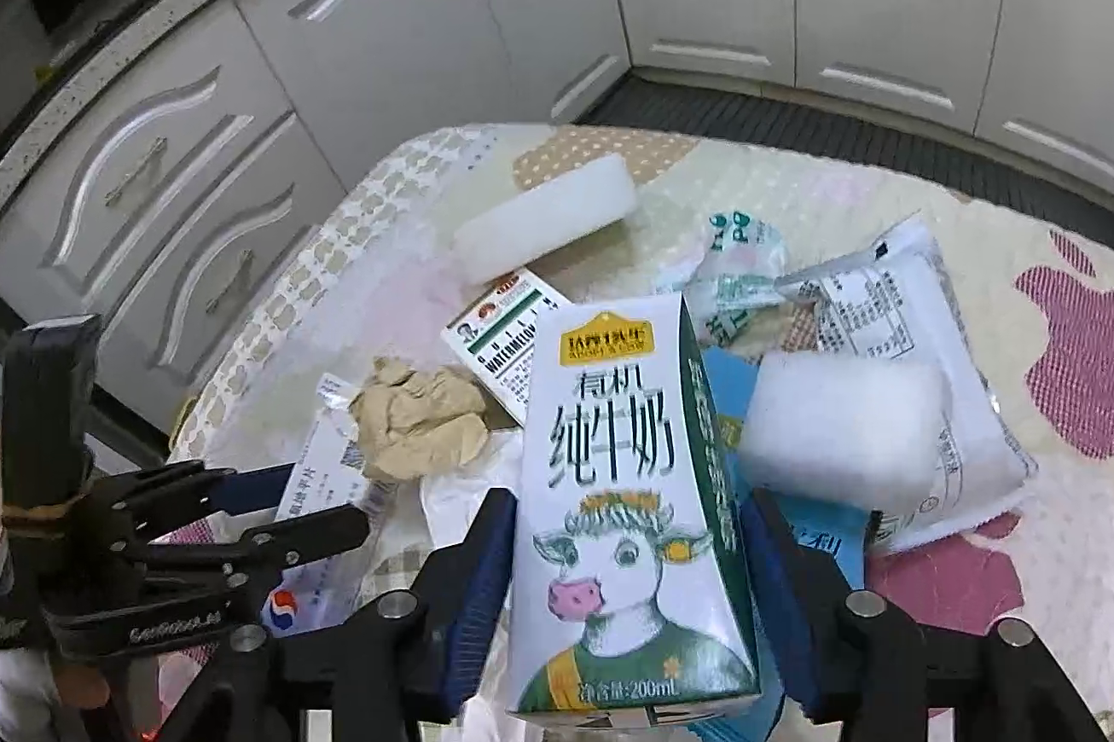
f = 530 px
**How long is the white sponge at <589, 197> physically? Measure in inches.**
Looks like 3.4 in.

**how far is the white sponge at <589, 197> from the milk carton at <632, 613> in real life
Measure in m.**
I'd say 0.184 m.

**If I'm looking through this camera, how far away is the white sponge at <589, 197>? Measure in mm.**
That's 227 mm.

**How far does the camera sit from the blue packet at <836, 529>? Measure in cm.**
Its depth is about 14.6 cm.

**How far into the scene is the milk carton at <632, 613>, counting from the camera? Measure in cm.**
Roughly 9.0 cm from the viewpoint.

